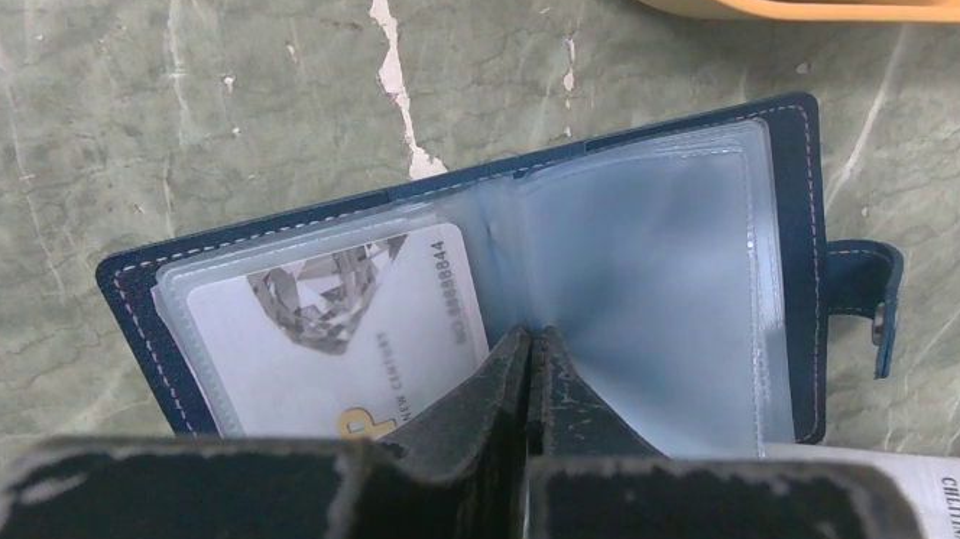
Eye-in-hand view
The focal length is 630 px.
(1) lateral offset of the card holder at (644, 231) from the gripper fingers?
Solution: 2.4 cm to the right
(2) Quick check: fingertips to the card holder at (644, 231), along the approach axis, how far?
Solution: 1.0 cm
